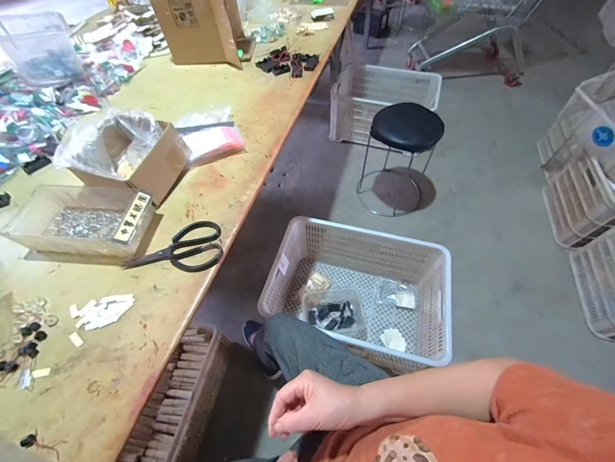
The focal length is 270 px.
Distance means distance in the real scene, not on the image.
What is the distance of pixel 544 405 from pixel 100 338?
1.951ft

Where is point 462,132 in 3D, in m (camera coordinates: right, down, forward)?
(1.103, -0.699, 1.893)

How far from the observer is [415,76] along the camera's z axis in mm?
1708

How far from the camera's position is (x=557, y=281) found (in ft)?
4.073

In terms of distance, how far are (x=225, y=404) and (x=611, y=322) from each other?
1553 mm

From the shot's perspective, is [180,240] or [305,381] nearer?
[305,381]

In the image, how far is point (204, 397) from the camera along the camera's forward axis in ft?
3.112

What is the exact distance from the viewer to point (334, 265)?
4.280 feet

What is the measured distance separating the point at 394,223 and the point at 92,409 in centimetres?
133.2

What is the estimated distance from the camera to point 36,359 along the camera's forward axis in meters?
0.426

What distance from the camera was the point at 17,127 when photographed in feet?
2.394

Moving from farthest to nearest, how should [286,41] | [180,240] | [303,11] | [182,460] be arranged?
[303,11]
[286,41]
[182,460]
[180,240]

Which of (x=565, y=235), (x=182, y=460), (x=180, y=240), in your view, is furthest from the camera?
(x=565, y=235)

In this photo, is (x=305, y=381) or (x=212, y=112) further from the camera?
(x=212, y=112)

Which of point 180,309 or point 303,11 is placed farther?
point 303,11

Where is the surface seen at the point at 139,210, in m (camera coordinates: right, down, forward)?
(-0.324, -0.039, 0.515)

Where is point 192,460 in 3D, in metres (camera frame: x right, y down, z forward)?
(-0.368, 0.736, 0.853)

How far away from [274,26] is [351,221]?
0.947 metres

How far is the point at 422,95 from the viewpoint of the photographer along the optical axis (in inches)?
68.79

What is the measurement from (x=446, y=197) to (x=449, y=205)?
68mm

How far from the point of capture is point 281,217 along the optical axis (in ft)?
4.947

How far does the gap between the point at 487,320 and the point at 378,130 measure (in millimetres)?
968

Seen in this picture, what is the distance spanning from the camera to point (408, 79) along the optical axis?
1748 millimetres
